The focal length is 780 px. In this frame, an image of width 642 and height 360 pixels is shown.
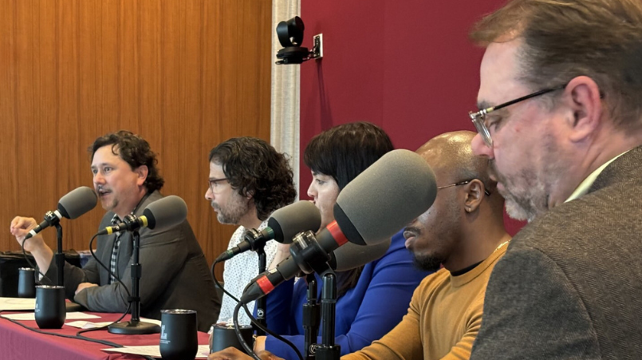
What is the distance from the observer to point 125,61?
5586 mm

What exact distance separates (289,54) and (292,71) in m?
0.78

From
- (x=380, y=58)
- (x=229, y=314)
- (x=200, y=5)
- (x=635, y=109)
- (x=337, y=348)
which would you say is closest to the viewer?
(x=635, y=109)

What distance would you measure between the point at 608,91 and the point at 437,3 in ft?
8.53

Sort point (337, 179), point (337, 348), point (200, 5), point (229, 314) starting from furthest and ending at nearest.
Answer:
point (200, 5) > point (229, 314) > point (337, 179) > point (337, 348)

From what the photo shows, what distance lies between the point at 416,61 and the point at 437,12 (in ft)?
0.88

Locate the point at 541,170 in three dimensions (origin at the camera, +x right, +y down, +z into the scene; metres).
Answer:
(0.27, -0.01, 0.96)

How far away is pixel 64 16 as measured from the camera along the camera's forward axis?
541 cm

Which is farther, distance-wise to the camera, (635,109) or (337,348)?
(337,348)

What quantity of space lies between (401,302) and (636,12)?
1109 millimetres

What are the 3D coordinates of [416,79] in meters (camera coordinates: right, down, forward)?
(0.44, -0.46, 3.59)

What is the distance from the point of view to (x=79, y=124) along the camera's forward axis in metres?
5.44

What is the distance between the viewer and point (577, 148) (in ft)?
3.04

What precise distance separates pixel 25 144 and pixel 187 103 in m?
1.16

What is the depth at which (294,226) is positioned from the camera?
1460 millimetres

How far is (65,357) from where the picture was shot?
2090 millimetres

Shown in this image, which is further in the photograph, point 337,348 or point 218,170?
point 218,170

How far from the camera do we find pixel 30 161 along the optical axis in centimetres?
532

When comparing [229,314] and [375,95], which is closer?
[229,314]

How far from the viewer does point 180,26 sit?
18.8ft

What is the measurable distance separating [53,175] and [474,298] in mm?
4394

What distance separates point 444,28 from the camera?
132 inches

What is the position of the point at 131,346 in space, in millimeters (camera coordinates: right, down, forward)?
(-515, 454, 2123)
